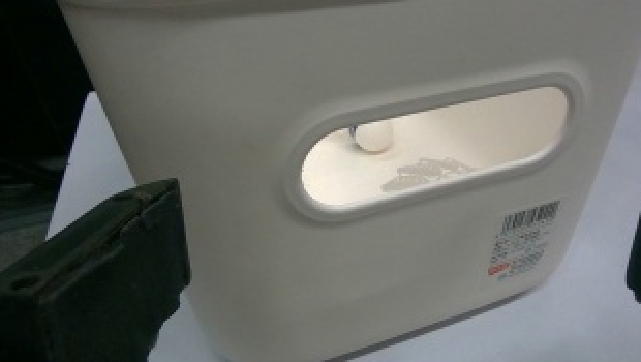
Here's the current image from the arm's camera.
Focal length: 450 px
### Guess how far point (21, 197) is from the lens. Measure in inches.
Around 52.8 inches.

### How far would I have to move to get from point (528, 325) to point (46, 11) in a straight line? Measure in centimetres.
Around 147.4 centimetres.

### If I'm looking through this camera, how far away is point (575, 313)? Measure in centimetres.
Estimated at 18.8 centimetres.

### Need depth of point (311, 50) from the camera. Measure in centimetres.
The camera is 10.3 centimetres from point (311, 50).

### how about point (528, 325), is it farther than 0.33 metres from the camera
no

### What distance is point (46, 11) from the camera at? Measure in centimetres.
Estimated at 128.6 centimetres.

